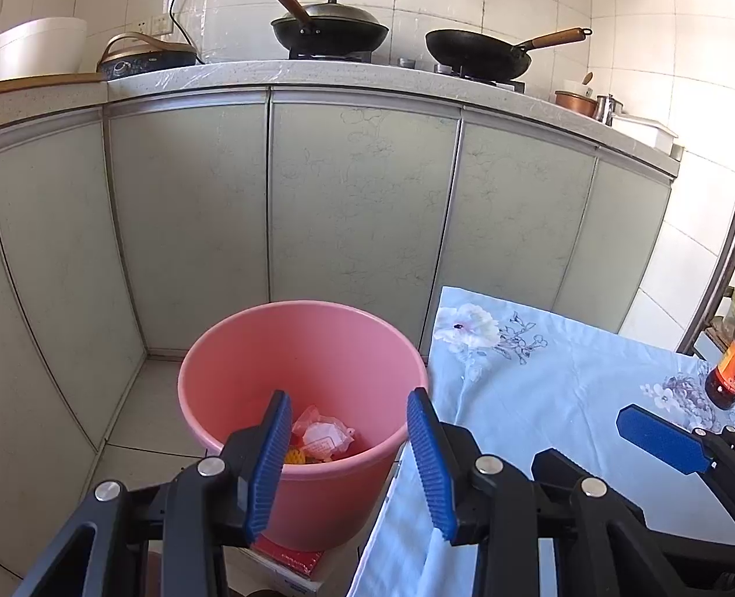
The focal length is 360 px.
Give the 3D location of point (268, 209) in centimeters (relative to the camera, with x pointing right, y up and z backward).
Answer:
(-20.8, 19.1, -73.2)

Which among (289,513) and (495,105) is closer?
(289,513)

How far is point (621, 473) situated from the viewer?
0.781ft

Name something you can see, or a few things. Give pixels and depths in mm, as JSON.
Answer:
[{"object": "pink bucket", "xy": [303, 380], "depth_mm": 440}]

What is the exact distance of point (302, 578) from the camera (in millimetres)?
344

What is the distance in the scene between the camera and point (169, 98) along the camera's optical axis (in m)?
0.568

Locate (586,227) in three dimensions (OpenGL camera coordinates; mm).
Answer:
(595, 195, -835)

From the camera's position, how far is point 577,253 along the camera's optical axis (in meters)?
0.876

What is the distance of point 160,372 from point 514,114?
1106 mm

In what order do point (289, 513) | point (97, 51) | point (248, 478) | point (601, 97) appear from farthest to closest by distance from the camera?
point (601, 97) > point (97, 51) > point (289, 513) > point (248, 478)

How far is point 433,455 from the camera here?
0.085 m

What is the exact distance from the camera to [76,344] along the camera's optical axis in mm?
540

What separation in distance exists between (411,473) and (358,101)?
654 mm

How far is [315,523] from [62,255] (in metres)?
0.627

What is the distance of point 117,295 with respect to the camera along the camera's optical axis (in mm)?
717

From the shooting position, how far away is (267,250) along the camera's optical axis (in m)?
0.781

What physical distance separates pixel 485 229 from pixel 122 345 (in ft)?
3.074

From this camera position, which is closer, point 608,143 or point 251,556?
point 251,556
